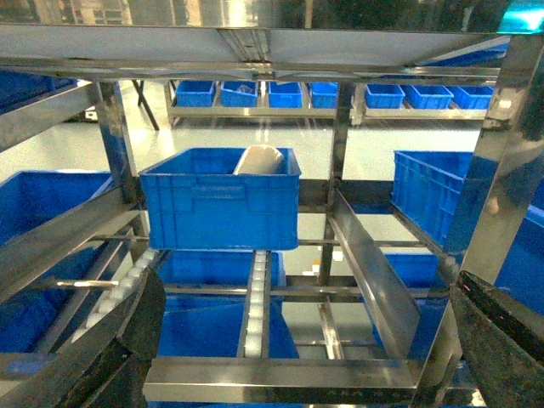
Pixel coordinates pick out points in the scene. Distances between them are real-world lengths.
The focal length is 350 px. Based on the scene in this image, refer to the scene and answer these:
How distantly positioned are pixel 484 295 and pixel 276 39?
28.0 cm

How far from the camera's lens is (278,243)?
72.1 centimetres

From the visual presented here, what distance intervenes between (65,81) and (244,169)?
495 millimetres

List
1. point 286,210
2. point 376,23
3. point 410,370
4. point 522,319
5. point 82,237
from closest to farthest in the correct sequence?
point 522,319 < point 376,23 < point 410,370 < point 286,210 < point 82,237

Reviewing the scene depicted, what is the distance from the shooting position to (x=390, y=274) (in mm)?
563

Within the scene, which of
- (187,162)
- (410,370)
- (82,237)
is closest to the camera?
(410,370)

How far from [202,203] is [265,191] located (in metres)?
0.126

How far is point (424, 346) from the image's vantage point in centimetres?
39.6

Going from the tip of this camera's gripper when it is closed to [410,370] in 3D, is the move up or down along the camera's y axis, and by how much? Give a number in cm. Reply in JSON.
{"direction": "down", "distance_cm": 17.7}

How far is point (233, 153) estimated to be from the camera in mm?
1054

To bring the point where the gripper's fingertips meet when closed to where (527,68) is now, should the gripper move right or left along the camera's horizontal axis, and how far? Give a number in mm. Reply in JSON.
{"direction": "right", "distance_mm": 165}

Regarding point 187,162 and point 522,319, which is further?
point 187,162

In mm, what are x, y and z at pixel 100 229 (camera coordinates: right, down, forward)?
(-468, 46, 889)

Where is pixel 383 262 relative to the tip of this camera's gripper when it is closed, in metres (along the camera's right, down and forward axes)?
(0.169, 0.064, 0.496)

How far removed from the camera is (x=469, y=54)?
348 mm

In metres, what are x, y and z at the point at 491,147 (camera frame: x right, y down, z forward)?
(0.169, -0.052, 0.274)

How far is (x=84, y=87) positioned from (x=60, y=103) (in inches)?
3.89

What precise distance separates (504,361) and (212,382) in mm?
400

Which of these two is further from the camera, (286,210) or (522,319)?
(286,210)

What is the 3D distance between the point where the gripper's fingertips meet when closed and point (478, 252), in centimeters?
26.7

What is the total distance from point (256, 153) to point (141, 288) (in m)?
0.901

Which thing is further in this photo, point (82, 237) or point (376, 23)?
point (82, 237)

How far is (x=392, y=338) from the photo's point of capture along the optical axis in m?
0.513

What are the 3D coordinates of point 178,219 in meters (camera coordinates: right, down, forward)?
(-0.207, 0.015, 0.691)

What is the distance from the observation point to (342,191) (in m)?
1.074

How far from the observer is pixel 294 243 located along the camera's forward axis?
0.717 m

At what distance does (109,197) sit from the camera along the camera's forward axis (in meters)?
0.974
